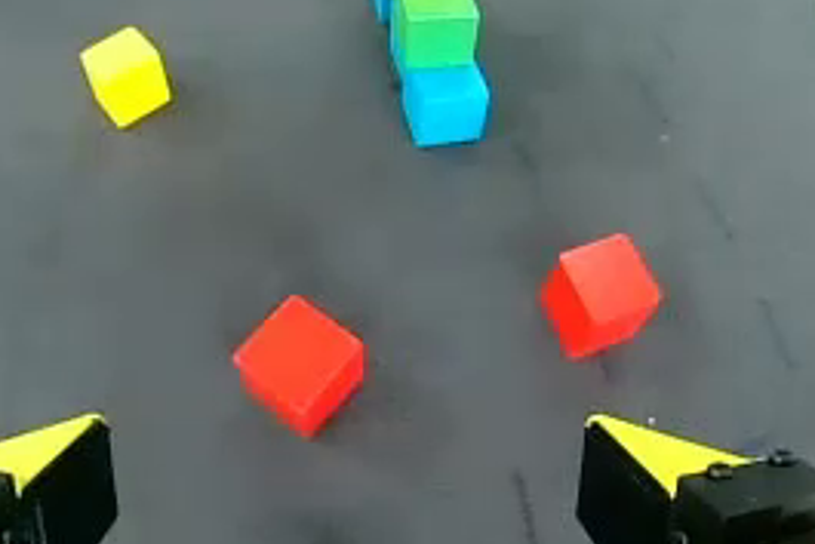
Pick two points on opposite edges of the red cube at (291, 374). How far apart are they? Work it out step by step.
Actual span ≈ 3.5 cm
Edge pixels: (262, 404), (341, 325)
Apparent span = √((341 − 262)² + (404 − 325)²) = 112 px
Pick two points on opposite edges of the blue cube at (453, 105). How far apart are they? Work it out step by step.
Actual span ≈ 3.6 cm
Edge pixels: (404, 108), (487, 103)
Apparent span = √((487 − 404)² + (108 − 103)²) = 83 px
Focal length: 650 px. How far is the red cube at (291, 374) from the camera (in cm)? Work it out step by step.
Distance = focal length × actual span / apparent span = 650 × 3.5 / 112 = 20.3 cm
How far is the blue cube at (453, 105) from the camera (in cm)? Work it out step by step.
Distance = focal length × actual span / apparent span = 650 × 3.6 / 83 = 28.2 cm
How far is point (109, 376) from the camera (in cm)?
22.3
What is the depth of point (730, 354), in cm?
23.0
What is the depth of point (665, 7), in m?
0.36
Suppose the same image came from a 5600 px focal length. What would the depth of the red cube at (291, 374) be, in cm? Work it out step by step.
Distance = focal length × actual span / apparent span = 5600 × 3.5 / 112 = 175.0 cm
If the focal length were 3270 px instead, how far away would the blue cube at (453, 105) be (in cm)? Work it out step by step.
Distance = focal length × actual span / apparent span = 3270 × 3.6 / 83 = 141.8 cm
